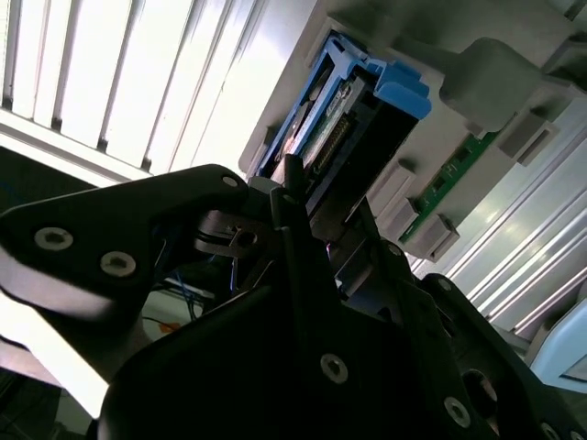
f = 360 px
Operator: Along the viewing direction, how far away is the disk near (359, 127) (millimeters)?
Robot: That's 124 mm.
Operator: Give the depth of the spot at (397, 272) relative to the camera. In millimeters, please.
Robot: I'd say 112 mm.
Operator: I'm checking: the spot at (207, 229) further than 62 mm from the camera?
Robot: yes
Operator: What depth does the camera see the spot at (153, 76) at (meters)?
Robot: About 0.285 m from the camera.
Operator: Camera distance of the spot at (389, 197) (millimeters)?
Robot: Close to 314 mm.
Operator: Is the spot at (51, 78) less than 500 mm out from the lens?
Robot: yes
